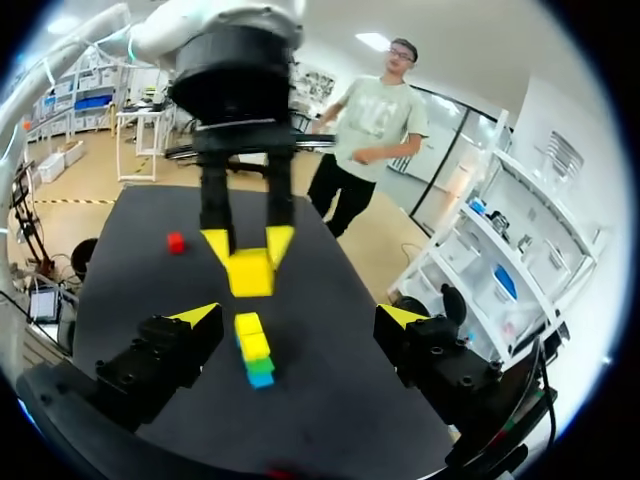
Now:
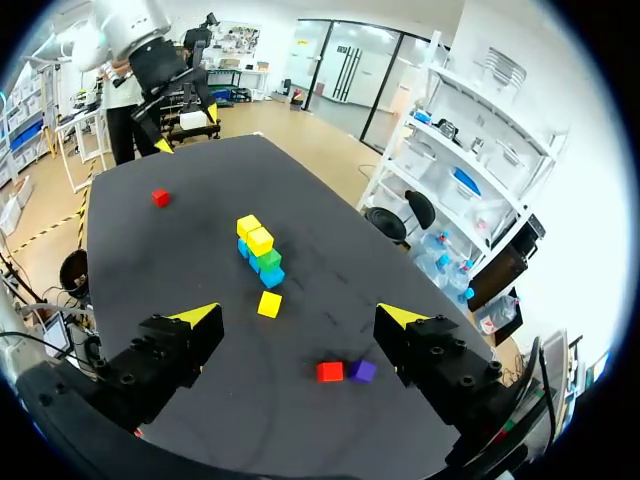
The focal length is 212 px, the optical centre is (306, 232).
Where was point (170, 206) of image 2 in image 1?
[183, 256]
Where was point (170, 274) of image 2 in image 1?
hidden
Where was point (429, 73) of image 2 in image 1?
[491, 157]
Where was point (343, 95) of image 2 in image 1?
[403, 165]
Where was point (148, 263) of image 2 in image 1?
[140, 311]
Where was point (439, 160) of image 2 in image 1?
[483, 255]
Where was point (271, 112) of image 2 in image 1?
hidden
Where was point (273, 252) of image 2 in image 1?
[266, 361]
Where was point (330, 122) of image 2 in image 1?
[384, 191]
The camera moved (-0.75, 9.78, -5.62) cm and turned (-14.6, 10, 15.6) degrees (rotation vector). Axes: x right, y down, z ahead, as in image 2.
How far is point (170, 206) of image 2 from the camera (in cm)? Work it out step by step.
Same point in image 1: (183, 256)
Lens distortion: too large to triangulate
Estimated depth ≈ 42.5 cm
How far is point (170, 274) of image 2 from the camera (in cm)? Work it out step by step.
Same point in image 1: hidden, so can't triangulate
Estimated depth ≈ 32.1 cm
